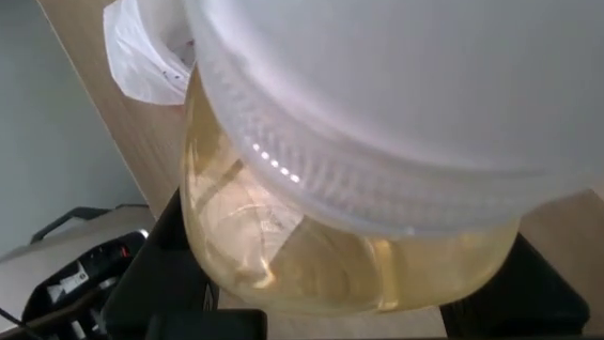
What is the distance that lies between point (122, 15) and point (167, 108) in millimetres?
119

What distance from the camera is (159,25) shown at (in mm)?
382

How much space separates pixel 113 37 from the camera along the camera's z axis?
408 mm

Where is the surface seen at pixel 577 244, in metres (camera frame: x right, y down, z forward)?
(0.329, 0.089, 0.431)

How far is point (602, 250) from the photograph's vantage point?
1.414 ft

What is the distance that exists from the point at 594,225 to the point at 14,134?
152.8 centimetres

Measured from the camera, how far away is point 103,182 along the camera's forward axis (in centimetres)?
111.2

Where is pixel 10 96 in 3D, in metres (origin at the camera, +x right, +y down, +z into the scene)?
(-1.052, -0.264, 1.182)

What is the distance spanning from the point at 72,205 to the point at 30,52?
26.34 inches

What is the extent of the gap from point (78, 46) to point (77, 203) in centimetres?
78.9

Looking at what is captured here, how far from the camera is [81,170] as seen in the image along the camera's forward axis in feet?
3.673

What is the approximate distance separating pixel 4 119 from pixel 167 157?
45.25 inches

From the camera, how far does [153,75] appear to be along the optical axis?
39.9 centimetres

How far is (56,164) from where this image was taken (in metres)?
1.117

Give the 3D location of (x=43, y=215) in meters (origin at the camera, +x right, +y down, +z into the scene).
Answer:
(-0.837, 0.148, 1.079)

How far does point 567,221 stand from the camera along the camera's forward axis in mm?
441

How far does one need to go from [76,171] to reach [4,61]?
56.5 centimetres

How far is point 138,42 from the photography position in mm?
381
